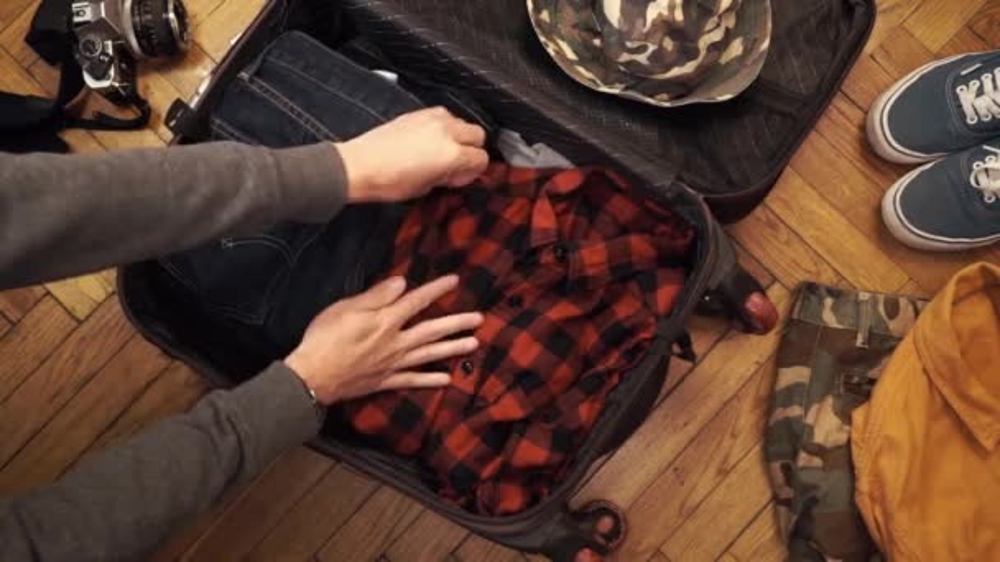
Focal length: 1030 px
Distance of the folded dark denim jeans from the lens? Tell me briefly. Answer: 100.3 centimetres, roughly.
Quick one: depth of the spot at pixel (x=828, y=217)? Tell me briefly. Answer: About 121.4 centimetres from the camera.
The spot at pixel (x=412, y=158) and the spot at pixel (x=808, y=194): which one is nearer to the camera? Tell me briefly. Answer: Going with the spot at pixel (x=412, y=158).
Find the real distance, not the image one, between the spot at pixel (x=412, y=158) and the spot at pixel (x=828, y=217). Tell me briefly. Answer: Just about 55.9 centimetres.
